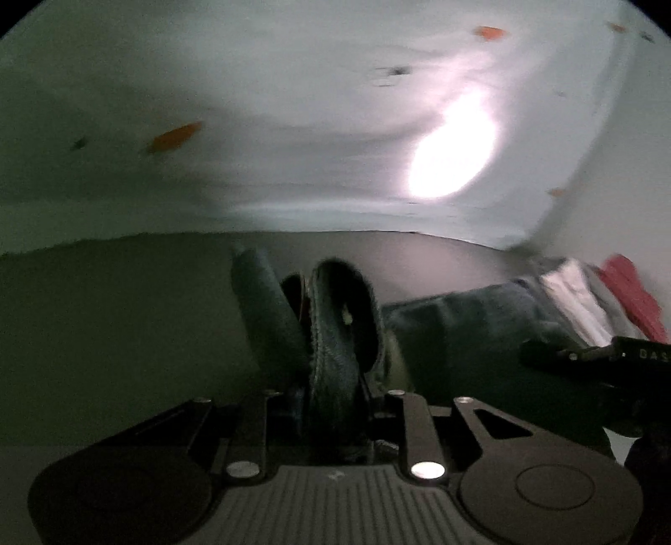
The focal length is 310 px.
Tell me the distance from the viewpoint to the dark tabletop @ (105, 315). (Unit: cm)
Somewhere near 27.7 centimetres.
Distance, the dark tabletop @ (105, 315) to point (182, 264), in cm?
They're about 11.9 centimetres apart.
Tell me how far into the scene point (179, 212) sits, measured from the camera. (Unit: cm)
Roughly 36.4 centimetres.
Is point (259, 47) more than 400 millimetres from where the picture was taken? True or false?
false
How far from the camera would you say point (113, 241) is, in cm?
Roughly 34.5 centimetres from the viewpoint.
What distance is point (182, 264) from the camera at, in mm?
Looks like 360 millimetres.
